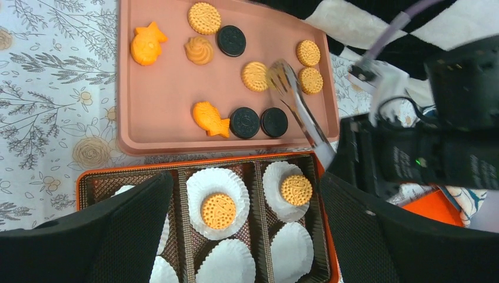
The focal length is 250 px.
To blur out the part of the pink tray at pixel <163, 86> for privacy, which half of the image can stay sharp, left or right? right
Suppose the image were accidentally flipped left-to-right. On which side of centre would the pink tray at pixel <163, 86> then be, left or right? right
